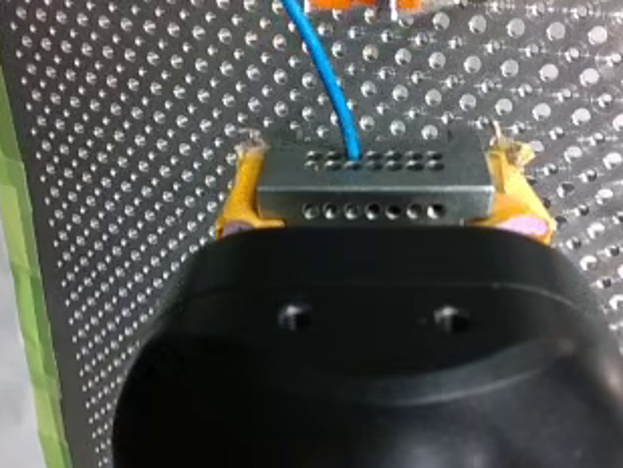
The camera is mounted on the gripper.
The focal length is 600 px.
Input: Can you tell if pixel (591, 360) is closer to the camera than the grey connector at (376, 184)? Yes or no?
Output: yes
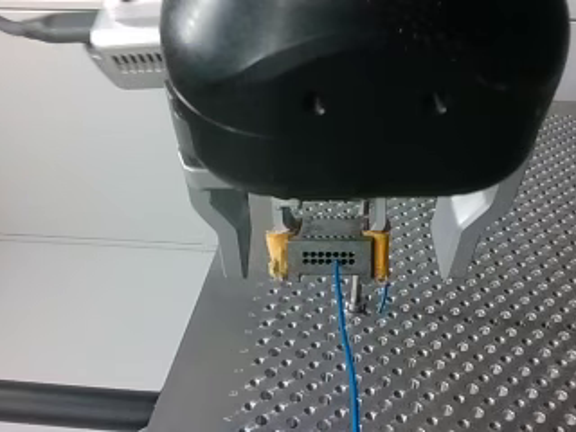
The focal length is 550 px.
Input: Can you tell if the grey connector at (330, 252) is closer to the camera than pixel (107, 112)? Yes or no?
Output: yes
